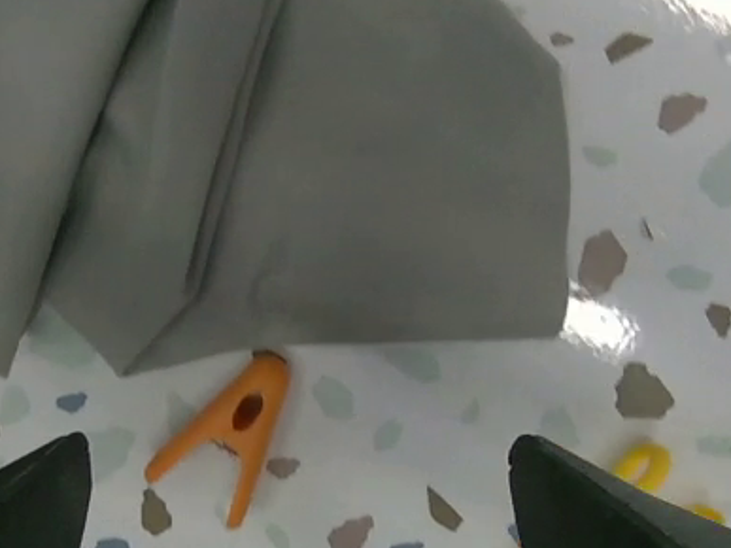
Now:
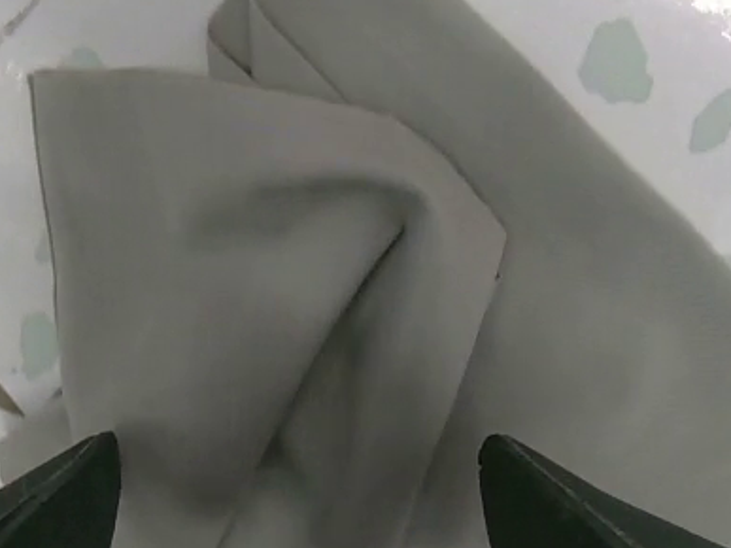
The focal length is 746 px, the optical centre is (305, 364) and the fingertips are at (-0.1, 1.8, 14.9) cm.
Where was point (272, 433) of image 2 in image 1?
[96, 117]
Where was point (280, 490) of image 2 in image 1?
[109, 167]
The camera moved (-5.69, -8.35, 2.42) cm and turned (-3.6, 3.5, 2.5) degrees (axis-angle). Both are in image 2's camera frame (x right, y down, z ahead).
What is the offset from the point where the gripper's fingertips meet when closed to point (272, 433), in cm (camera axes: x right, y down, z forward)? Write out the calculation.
Match in image 1: (96, 117)
Lens distortion: small
Without the rotation = (96, 117) rotated by (3.6, -3.5, -2.5) degrees = (28, 69)
Disparity in y = 69 − 433 = -364 px
Pixels from centre = 69 − 364 = -295 px
Depth = (focal length × move down − pixels from centre × move ahead) ÷ disparity = (746 × (-8.35) − (-295) × 2.42) ÷ (-364) = (-6229.1 − (-713.9)) ÷ (-364) = -5515.2 ÷ (-364) = 15.2 cm
Right of the camera = (x − centre x) × depth ÷ focal length = (272 − 305) × 15.2 ÷ 746 = -0.7 cm
Down from the camera = (y − centre y) × depth ÷ focal length = (433 − 364) × 15.2 ÷ 746 = 1.4 cm
Offset = (right, down, depth) − fingertips = (-0.7, 1.4, 15.2) − (-0.1, 1.8, 14.9) = (-0.6, -0.4, 0.3) cm
Is that point where the fingertips would close? yes
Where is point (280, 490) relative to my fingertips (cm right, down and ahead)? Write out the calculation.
Match in image 1: (109, 167)
Lens distortion: small
Without the rotation = (109, 167) rotated by (3.6, -3.5, -2.5) degrees = (45, 122)
Disparity in y = 122 − 490 = -368 px
Pixels from centre = 122 − 364 = -242 px
Depth = (focal length × move down − pixels from centre × move ahead) ÷ disparity = (746 × (-8.35) − (-242) × 2.42) ÷ (-368) = (-6229.1 − (-585.64)) ÷ (-368) = -5643.46 ÷ (-368) = 15.3 cm
Right of the camera = (x − centre x) × depth ÷ focal length = (280 − 305) × 15.3 ÷ 746 = -0.5 cm
Down from the camera = (y − centre y) × depth ÷ focal length = (490 − 364) × 15.3 ÷ 746 = 2.6 cm
Offset = (right, down, depth) − fingertips = (-0.5, 2.6, 15.3) − (-0.1, 1.8, 14.9) = (-0.4, 0.8, 0.4) cm
Is that point where the fingertips would close? yes
